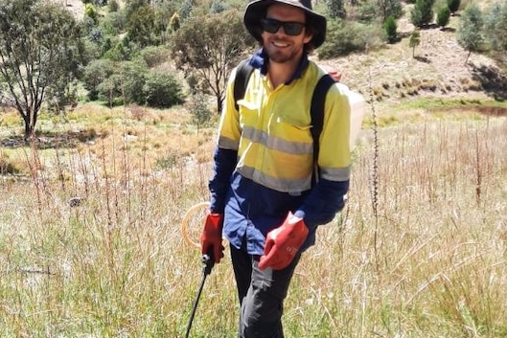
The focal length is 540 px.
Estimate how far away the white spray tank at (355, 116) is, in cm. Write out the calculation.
Endpoints: (340, 83), (353, 149)
Real span ≈ 25.7 cm
Apparent span = sqrt((353 - 340)^2 + (149 - 83)^2) = 67 px
Depth = focal length * real span / apparent span = 540 * 25.7 / 67 = 207.1 cm
